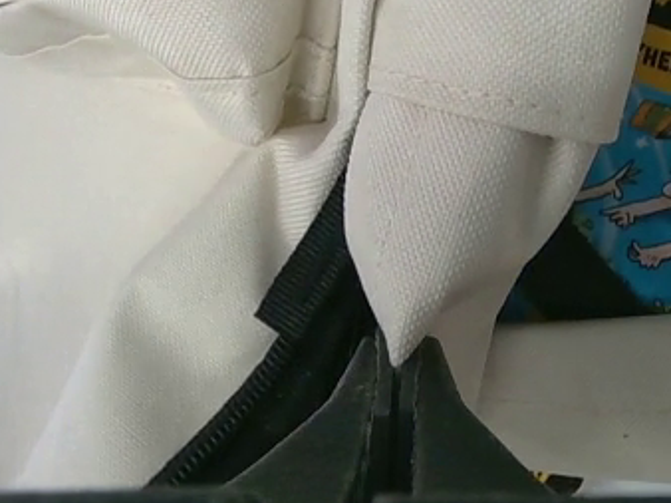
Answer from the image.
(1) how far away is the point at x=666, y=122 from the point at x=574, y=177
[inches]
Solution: 1.2 in
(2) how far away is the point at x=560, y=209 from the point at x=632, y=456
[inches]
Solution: 2.7 in
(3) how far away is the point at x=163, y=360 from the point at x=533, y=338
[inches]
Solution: 3.4 in
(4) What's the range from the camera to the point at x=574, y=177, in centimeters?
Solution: 13.4 cm
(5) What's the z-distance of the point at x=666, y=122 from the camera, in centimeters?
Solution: 14.8 cm
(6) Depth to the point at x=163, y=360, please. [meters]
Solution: 0.190 m
